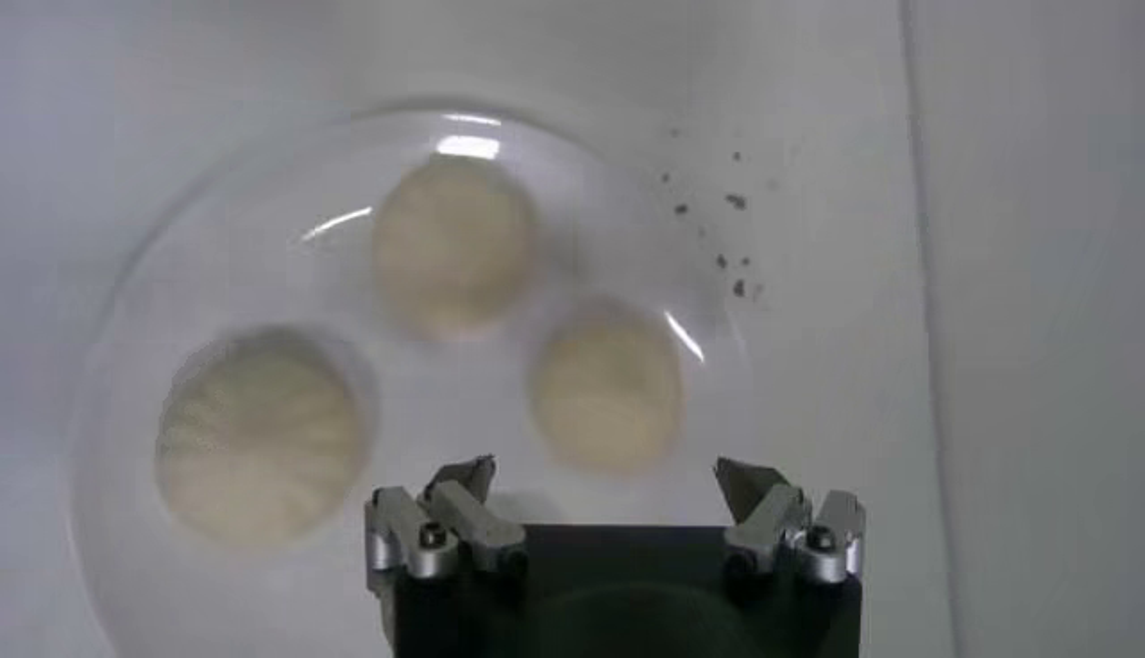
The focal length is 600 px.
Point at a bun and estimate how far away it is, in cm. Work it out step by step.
Pixel: (609, 392)
Edge pixels: (605, 310), (605, 472)
Size in pixels = 472 − 310 = 162 px
Real size ≈ 8.8 cm
Distance = focal length × real size ÷ size in pixels = 600 × 8.8 ÷ 162 = 32.6 cm
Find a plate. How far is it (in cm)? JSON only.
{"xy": [124, 360], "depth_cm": 23.9}
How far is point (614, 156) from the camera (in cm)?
35.0
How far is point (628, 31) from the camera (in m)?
0.365
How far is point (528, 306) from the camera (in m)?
0.315
